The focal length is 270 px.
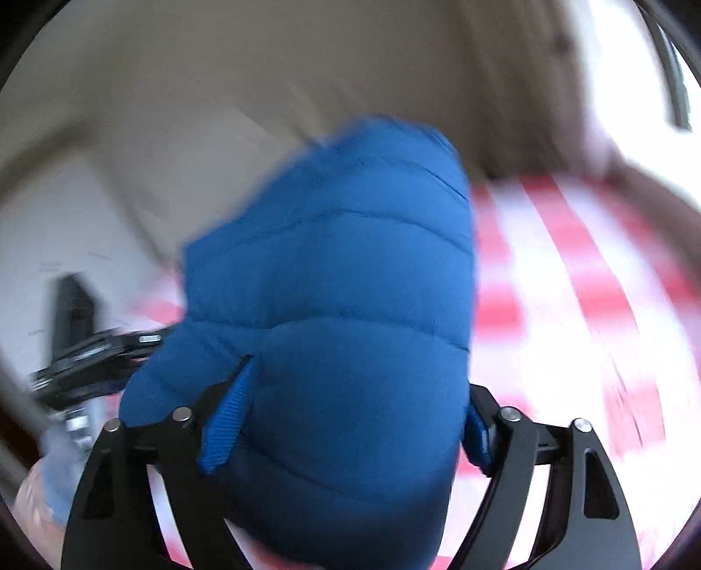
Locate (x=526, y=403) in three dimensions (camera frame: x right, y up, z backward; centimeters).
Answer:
(13.2, -8.8, -16.0)

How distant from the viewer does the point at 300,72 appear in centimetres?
77.3

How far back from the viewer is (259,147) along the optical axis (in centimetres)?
102.4

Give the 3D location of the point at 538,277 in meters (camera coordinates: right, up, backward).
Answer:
(0.197, 0.011, -0.236)

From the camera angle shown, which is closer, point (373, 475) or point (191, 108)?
point (373, 475)

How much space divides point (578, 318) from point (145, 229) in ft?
7.747

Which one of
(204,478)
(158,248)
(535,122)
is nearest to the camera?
(204,478)

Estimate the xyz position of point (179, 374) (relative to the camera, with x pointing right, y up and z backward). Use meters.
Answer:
(-0.100, -0.050, -0.125)

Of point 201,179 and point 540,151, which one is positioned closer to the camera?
point 540,151

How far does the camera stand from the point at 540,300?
217 millimetres

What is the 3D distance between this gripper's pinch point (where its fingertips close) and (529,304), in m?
0.194

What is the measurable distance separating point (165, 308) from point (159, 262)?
1741 millimetres

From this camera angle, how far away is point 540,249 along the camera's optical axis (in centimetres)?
26.2

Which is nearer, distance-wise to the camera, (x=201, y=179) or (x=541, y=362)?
(x=541, y=362)

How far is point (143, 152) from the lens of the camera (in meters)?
1.118

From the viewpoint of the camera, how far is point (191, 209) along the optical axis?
1.352m

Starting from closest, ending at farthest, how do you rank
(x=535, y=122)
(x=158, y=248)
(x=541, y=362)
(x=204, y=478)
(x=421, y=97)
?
(x=204, y=478) < (x=541, y=362) < (x=535, y=122) < (x=421, y=97) < (x=158, y=248)

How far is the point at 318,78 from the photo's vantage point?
2.570 feet

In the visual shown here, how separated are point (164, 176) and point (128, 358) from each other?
158.9 centimetres

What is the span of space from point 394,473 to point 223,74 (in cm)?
136.1

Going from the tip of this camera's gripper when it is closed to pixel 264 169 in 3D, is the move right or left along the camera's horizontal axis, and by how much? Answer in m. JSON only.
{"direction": "left", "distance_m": 0.405}

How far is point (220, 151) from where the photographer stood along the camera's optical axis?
106.7cm

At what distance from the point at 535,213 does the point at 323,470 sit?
396 mm

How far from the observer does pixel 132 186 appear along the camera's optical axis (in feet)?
4.324

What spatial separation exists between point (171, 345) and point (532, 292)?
1.028 feet

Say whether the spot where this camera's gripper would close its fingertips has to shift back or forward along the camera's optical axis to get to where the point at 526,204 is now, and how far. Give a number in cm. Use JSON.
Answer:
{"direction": "forward", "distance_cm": 20.2}

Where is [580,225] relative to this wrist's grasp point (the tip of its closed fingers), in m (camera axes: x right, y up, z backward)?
(0.299, 0.119, -0.123)
